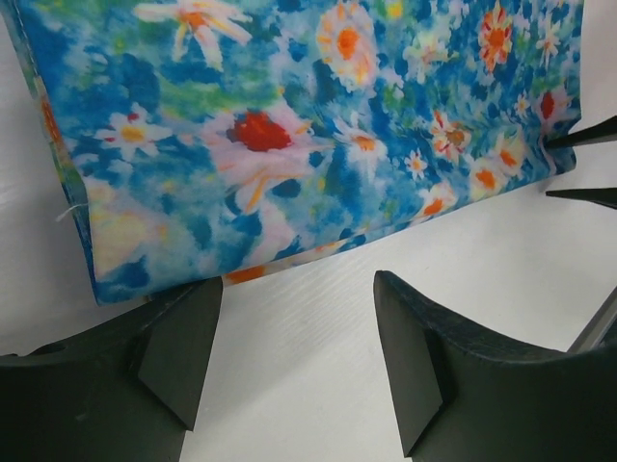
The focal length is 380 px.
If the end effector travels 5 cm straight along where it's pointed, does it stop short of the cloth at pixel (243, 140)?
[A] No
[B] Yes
[A] No
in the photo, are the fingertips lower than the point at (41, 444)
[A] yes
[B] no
[B] no
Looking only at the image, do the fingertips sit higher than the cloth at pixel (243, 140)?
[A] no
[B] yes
[A] no
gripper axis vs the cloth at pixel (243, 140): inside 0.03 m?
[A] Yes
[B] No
[B] No
